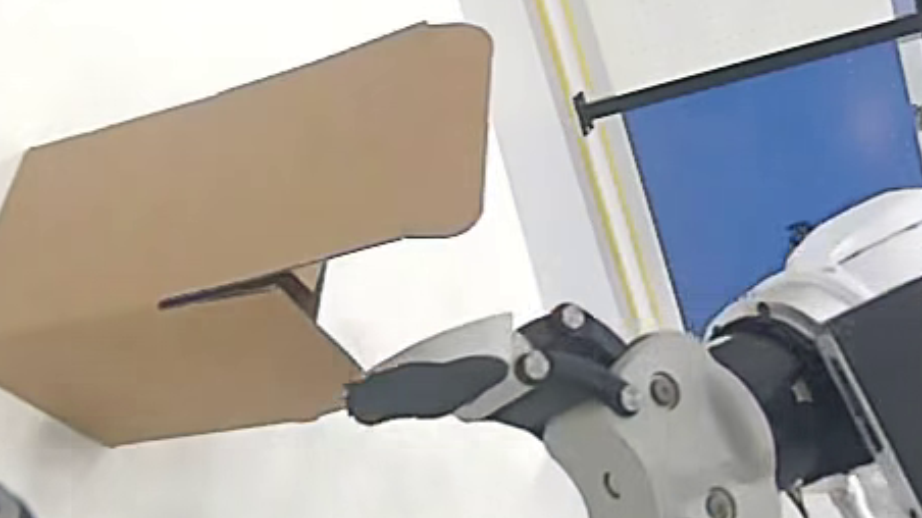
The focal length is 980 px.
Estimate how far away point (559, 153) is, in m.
3.125
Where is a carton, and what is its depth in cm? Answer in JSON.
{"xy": [207, 243], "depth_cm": 27.3}
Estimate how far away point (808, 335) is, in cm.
33.0
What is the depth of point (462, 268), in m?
0.696
